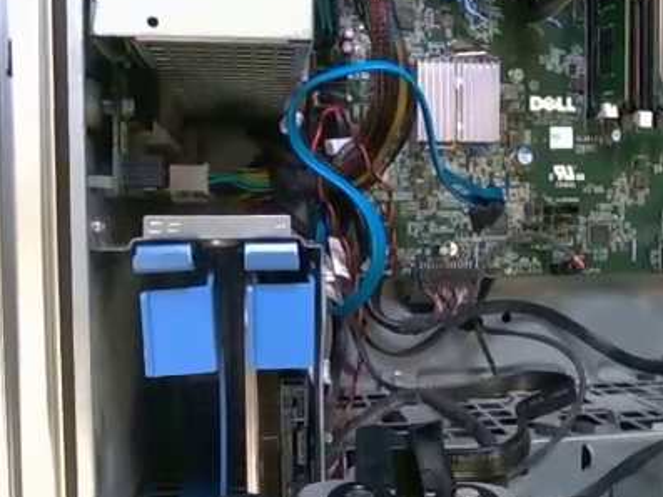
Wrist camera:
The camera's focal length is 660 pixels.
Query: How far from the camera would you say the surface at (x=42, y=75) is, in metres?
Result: About 0.341 metres.
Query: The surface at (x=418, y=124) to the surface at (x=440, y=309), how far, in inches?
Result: It comes to 3.8 inches.
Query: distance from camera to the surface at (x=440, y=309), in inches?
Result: I'd say 13.4 inches.
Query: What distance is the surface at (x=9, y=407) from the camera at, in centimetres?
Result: Looks like 34.0 centimetres.
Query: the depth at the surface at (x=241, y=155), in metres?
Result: Around 0.326 metres.
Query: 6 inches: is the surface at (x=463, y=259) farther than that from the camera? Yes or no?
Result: yes
